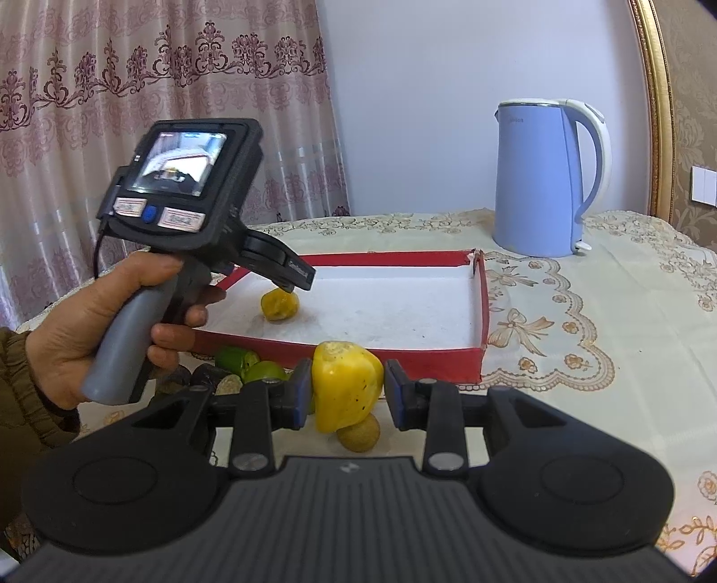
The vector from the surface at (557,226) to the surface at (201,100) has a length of 1163 mm.
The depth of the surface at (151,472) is 47 mm.
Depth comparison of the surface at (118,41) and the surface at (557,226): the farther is the surface at (118,41).
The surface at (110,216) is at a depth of 174 mm.
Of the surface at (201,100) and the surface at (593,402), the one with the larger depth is the surface at (201,100).
